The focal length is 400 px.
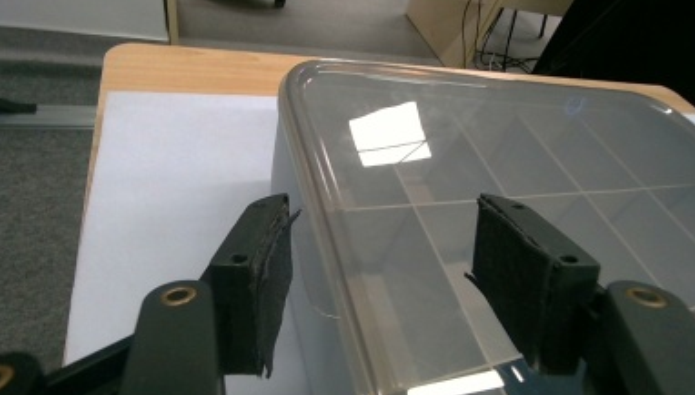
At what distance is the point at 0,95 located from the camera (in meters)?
1.038

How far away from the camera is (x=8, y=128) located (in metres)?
0.983

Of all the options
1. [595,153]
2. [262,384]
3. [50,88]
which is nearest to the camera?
[262,384]

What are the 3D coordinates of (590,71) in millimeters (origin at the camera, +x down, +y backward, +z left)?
(-426, -1347, -824)

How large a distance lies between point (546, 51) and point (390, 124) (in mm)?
1504

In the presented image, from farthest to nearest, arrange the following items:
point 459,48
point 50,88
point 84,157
point 459,48 > point 50,88 > point 84,157

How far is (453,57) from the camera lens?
176.3 cm

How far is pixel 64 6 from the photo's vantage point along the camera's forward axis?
3.553ft

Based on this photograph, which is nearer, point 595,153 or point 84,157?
point 595,153

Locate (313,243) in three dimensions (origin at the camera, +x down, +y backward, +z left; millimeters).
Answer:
(17, -144, 12)

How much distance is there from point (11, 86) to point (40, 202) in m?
0.436

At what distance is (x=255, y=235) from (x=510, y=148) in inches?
8.20

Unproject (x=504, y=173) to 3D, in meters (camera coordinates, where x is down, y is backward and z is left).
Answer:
(-0.014, -0.231, -0.091)

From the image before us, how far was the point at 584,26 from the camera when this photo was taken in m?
1.329

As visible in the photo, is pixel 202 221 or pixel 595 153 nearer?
pixel 202 221

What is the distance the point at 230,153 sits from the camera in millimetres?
267

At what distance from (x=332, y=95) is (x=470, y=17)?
1649mm

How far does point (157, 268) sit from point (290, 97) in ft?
0.364

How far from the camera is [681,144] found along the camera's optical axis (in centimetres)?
29.8

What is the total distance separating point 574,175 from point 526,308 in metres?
0.203

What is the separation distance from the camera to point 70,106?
106.7 cm

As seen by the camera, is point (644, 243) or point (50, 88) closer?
point (644, 243)

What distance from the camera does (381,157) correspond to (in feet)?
0.667
